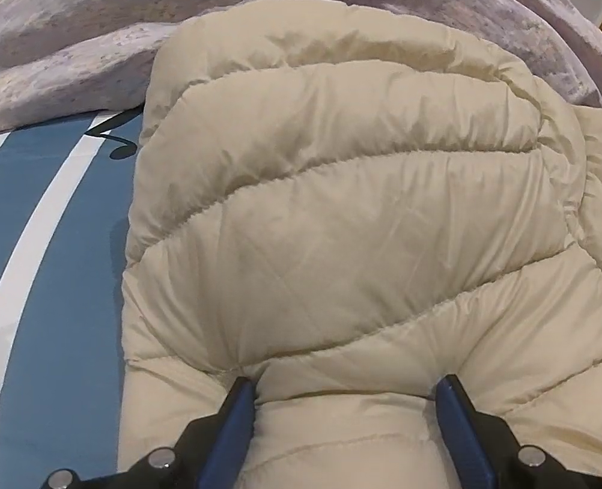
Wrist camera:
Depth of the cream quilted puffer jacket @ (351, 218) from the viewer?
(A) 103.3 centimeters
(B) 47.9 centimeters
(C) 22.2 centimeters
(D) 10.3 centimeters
D
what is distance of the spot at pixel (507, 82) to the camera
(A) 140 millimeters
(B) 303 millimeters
A
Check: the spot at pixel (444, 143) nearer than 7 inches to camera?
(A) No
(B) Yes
B
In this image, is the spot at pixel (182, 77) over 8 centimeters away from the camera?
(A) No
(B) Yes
B
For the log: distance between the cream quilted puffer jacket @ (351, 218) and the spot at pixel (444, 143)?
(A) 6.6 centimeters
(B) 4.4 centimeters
B
